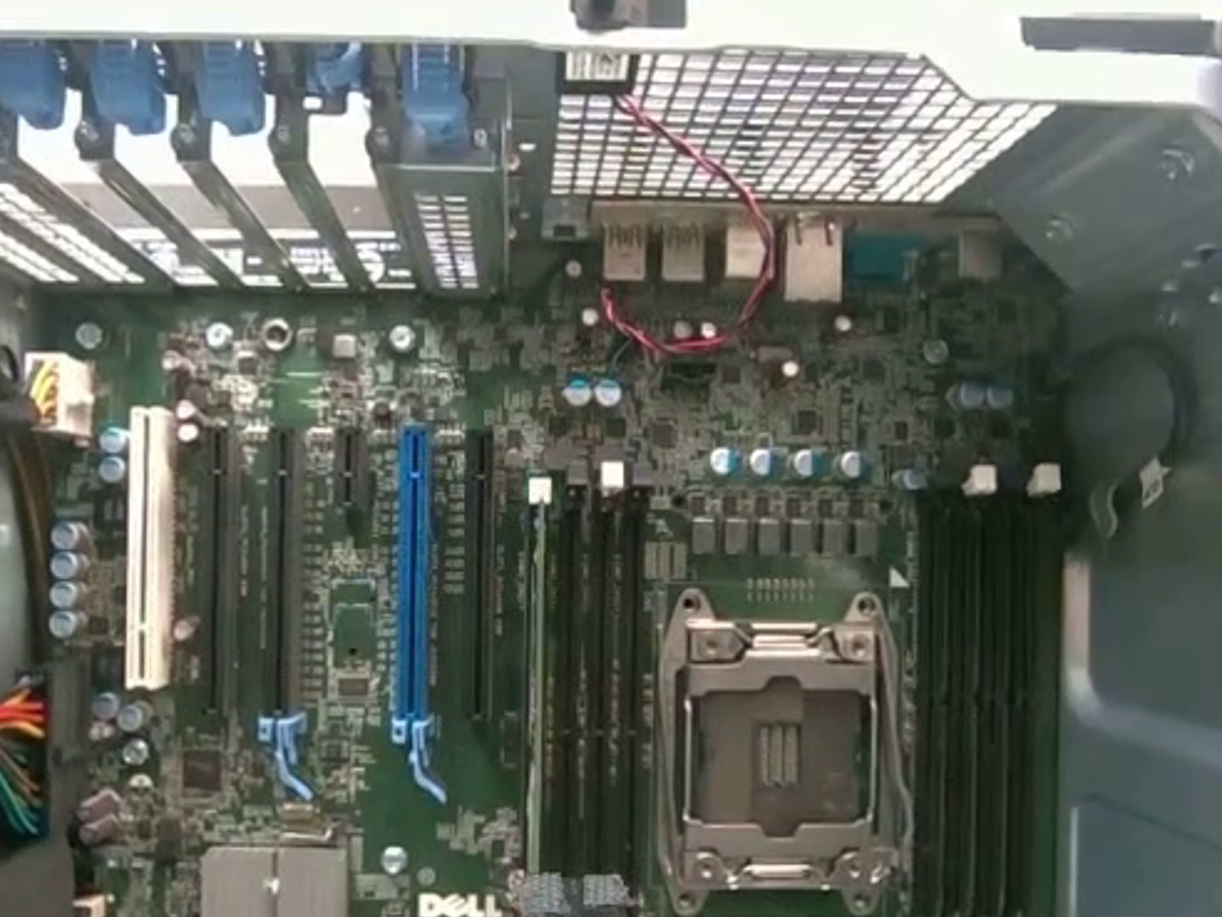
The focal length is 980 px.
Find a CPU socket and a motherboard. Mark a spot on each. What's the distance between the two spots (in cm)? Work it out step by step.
CPU socket: at (776, 714), depth ≈ 30.9 cm
Motherboard: at (510, 592), depth ≈ 31.2 cm
Gap in the image plane ≈ 9.2 cm
Depth gap = 31.2 - 30.9 = 0.3 cm
Total distance = sqrt(gap in the image plane^2 + depth gap^2) = sqrt(9.2^2 + 0.3^2) = 9.2 cm
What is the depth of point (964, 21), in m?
0.17
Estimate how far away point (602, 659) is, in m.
0.31
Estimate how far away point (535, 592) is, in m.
0.31
